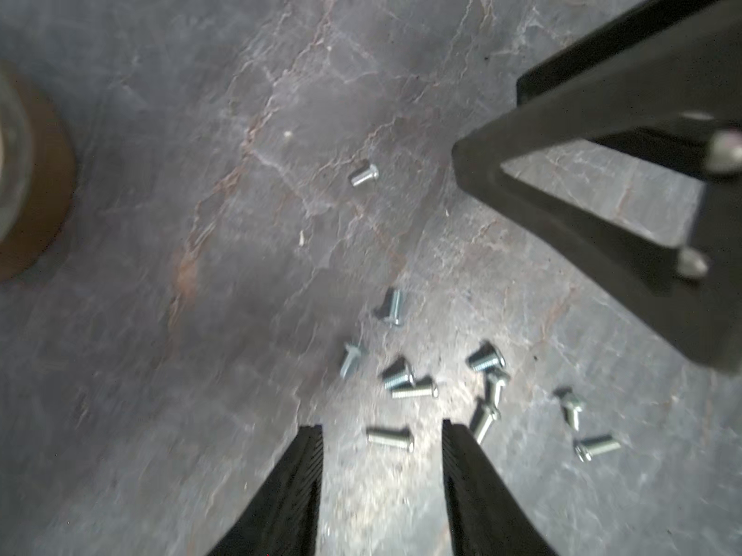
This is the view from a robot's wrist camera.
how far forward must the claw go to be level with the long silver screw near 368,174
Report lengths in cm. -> The long silver screw near 368,174 is 8.7 cm ahead.
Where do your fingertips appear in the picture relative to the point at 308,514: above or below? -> The fingertips appear above the point at 308,514 in the picture.
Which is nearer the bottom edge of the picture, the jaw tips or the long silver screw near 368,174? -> The jaw tips are closer to the bottom edge than the long silver screw near 368,174.
